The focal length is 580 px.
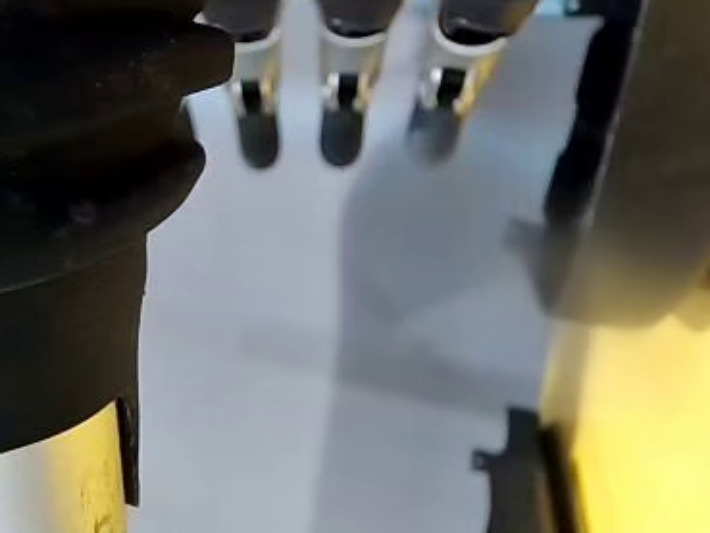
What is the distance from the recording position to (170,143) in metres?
0.066

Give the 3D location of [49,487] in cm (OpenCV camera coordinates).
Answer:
(-4.1, 3.0, 7.6)

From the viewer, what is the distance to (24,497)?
7.5 cm

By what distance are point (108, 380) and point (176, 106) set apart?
0.036m

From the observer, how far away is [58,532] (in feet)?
0.261

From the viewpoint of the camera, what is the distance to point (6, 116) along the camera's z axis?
4.5 cm

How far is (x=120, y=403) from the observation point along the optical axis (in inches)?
3.05

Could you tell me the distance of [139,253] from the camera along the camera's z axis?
7.0 cm

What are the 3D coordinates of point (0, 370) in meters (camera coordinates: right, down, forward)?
(-0.042, 0.013, 0.065)

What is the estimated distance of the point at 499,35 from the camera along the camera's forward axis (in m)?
0.121

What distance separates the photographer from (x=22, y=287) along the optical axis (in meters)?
0.059

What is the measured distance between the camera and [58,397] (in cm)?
7.0

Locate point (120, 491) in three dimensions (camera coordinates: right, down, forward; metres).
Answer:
(-0.035, 0.033, 0.086)

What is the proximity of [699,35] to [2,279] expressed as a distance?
162 millimetres
